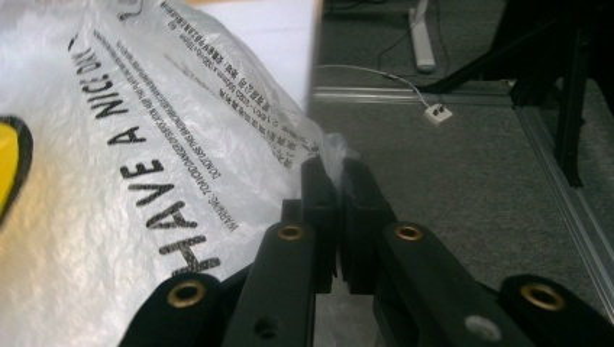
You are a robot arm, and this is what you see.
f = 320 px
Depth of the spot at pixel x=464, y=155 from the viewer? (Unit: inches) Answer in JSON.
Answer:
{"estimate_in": 38.8}
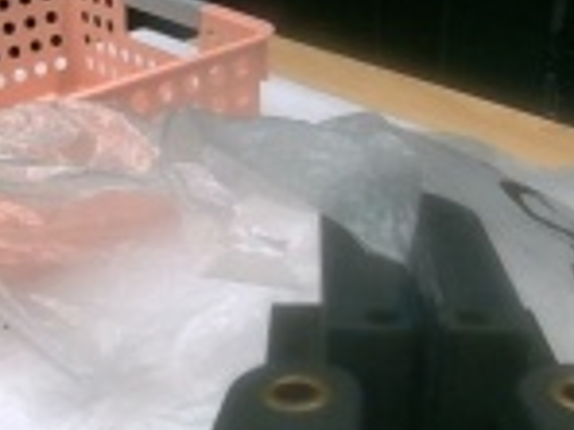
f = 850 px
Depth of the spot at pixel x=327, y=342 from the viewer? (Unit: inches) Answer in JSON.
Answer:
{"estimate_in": 3.2}
